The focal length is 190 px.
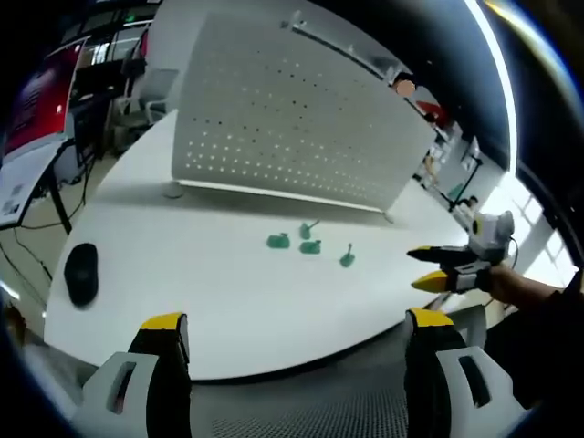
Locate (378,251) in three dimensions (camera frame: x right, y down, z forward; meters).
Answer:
(0.221, 0.075, 0.480)

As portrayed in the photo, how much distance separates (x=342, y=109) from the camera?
0.37 metres

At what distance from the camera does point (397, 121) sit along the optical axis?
0.42 metres

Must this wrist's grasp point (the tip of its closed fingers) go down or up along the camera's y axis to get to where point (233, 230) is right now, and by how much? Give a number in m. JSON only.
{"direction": "up", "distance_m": 0.037}

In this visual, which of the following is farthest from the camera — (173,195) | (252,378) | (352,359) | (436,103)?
(436,103)

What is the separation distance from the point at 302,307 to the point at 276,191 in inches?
11.62

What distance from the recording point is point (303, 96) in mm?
328

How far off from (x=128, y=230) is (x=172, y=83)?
190.0cm

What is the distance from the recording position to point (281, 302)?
27.6 cm

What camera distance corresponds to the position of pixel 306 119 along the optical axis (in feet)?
1.21

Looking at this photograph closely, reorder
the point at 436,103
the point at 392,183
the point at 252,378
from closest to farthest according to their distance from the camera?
the point at 252,378, the point at 392,183, the point at 436,103

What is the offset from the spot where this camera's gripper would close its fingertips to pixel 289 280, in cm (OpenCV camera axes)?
(-0.6, 4.5, 18.9)

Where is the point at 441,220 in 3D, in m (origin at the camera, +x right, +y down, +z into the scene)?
(1.046, -0.021, 1.104)

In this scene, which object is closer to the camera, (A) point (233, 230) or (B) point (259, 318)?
(B) point (259, 318)

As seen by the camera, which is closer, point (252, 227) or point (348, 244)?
point (252, 227)

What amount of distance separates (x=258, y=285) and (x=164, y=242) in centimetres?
17.1

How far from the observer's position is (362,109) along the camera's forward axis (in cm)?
37.9

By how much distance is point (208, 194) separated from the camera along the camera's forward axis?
39.4cm

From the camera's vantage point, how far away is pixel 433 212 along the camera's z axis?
1.17 meters

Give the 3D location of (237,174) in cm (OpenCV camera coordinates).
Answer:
(-12.9, -10.9, 41.5)

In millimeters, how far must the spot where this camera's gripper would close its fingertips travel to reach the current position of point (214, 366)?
157

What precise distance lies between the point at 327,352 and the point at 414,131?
60.6 cm

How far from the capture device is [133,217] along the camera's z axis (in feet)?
0.87

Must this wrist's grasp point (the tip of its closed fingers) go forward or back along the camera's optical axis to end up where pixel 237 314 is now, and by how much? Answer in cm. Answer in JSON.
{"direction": "forward", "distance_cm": 11.1}

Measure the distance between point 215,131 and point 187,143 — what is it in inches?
2.50

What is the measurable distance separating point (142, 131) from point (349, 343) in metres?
2.17

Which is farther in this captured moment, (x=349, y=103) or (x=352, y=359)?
(x=349, y=103)
